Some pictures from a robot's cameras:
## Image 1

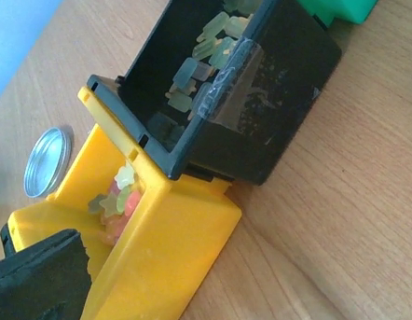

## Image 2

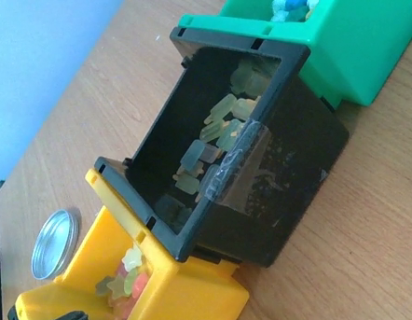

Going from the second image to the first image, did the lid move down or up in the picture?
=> up
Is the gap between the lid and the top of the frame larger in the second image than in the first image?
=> yes
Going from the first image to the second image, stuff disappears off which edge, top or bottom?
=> bottom
